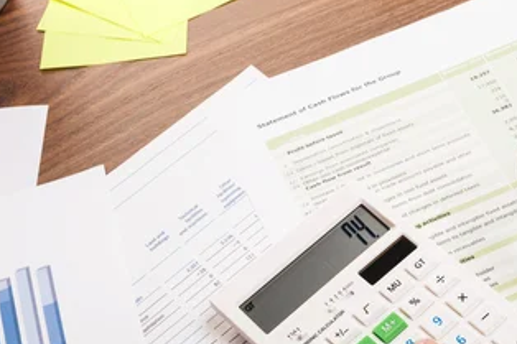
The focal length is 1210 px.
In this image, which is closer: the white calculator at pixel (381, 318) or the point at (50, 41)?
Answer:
white calculator at pixel (381, 318)
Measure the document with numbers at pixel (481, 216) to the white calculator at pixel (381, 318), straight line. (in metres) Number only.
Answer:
0.084
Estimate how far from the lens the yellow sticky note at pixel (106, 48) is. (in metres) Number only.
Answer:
0.702
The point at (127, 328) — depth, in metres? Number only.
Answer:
0.625
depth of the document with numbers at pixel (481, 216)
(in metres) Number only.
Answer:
0.643
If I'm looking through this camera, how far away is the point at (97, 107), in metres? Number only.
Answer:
0.687
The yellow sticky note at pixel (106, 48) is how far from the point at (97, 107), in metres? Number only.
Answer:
0.040
